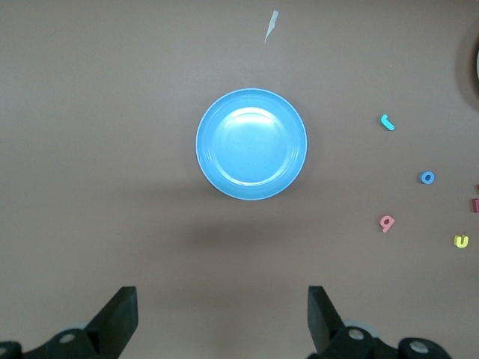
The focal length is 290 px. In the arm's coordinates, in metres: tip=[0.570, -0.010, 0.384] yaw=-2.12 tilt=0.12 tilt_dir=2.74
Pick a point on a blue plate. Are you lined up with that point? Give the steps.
Blue plate: at (251, 145)
Where the gripper would land: (232, 173)
Gap right in the image ≈ 0.037 m
Gap up in the image ≈ 0.050 m
Image right, in the arm's axes = (cos(yaw), sin(yaw)) = (cos(-2.12), sin(-2.12)) = (-0.522, -0.853)
Image up, in the arm's axes = (-sin(yaw), cos(yaw)) = (0.853, -0.522)
Move = gap right × image right + gap up × image up = 0.037 × (-0.522, -0.853) + 0.050 × (0.853, -0.522) = (0.023, -0.058) m
New position = tip + move = (0.570, -0.010) + (0.023, -0.058) = (0.593, -0.068) m
Length of the move = √(0.023² + (-0.058)²) = 0.062 m
Lined up (within 0.02 m)? 0.062 ≥ 0.02, so no
